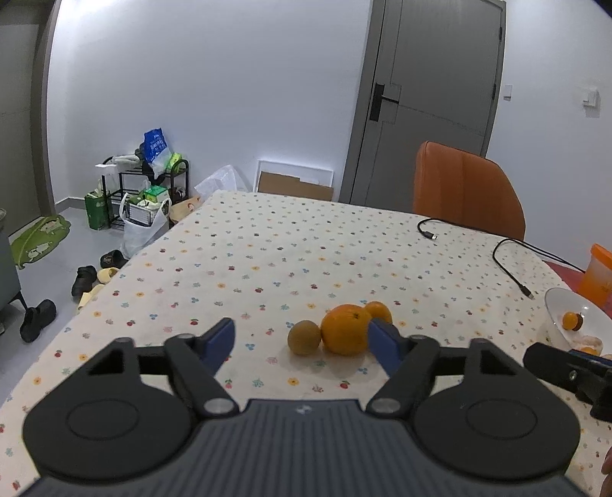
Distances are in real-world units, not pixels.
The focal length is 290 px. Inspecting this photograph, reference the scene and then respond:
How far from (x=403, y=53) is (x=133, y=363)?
1778mm

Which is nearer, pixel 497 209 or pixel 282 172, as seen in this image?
pixel 497 209

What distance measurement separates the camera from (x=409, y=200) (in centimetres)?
166.6

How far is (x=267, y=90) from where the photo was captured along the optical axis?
1.43 metres

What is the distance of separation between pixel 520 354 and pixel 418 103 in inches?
62.39

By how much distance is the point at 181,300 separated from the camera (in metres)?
0.24

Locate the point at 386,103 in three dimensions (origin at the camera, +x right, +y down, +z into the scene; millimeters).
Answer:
(472, -864, 1407)

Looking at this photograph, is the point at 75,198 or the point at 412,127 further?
the point at 75,198

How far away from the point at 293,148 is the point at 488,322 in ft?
5.00

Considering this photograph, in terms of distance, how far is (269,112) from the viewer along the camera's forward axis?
1.50 m

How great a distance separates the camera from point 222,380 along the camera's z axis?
17.6cm

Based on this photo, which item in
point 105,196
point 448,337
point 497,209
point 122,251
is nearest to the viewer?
point 448,337

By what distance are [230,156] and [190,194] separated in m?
0.38

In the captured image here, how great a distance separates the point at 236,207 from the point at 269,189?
49.37 inches

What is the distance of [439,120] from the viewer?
141.2 cm

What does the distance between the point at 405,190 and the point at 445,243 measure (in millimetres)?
1320

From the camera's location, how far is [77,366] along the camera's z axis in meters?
0.15

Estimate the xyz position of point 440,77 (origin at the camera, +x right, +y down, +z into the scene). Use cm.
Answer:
(79.8, -104.3, 128.5)

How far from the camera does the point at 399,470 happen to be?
0.04 meters

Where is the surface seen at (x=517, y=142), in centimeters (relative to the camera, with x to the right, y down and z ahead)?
(114.9, -61.2, 112.4)

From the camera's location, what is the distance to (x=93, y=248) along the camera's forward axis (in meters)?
1.51

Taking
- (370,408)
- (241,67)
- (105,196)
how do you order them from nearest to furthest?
(370,408) → (241,67) → (105,196)
